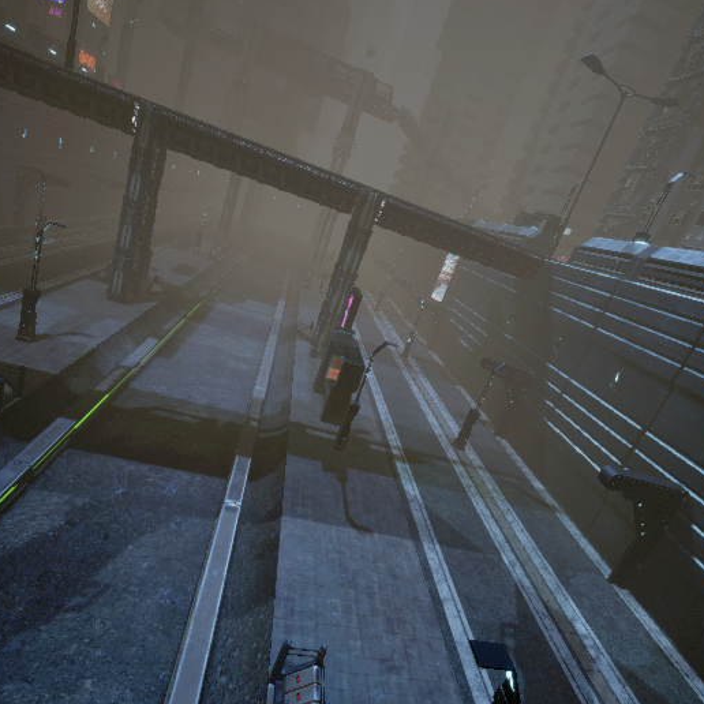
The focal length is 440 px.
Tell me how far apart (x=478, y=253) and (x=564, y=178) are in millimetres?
37495

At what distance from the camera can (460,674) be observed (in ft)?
38.1

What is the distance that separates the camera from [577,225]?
60618 millimetres

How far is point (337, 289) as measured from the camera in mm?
29991

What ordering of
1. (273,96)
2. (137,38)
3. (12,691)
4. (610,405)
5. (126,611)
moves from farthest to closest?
(137,38) > (273,96) > (610,405) > (126,611) > (12,691)

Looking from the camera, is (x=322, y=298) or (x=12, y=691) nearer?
(x=12, y=691)

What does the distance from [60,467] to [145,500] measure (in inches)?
125

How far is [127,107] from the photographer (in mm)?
25064

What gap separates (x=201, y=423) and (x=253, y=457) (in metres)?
3.30

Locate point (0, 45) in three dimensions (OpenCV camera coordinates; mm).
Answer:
(-18968, -16591, 24857)

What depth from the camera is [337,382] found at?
70.0 feet

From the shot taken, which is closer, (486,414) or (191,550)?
(191,550)

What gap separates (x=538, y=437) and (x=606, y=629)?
12100 millimetres

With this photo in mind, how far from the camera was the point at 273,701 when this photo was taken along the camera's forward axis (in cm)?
960

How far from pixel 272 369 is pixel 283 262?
48.0 m

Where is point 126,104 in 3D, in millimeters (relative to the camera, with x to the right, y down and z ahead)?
(-12406, -13669, 24940)

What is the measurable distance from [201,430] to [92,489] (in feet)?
18.7

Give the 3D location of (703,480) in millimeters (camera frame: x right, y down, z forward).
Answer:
(13217, 4849, 15693)

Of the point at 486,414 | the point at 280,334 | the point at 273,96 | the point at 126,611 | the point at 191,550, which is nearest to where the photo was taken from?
the point at 126,611

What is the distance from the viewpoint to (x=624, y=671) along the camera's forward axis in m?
13.4

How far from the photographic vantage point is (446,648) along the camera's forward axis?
1224 centimetres

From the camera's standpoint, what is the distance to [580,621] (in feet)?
48.9

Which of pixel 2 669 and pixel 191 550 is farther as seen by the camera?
pixel 191 550
